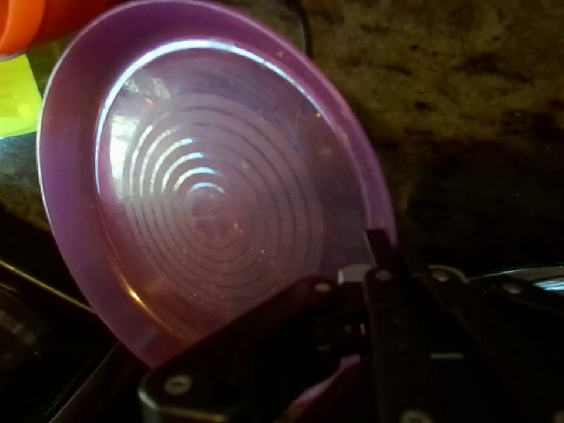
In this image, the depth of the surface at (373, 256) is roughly 14.3cm.
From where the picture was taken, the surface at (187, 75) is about 17.9cm away.
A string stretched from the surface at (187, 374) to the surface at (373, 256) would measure 7.6cm.
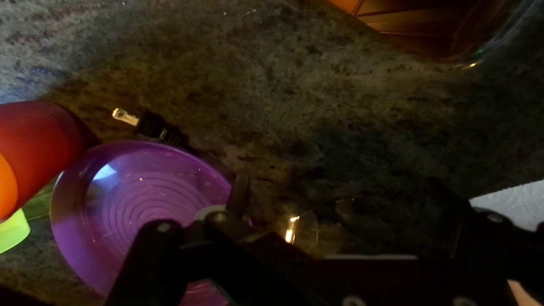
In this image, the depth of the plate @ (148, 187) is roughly 28.3cm.
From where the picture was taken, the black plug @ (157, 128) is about 25.0cm away.
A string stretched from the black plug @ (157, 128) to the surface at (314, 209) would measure 15.6cm.
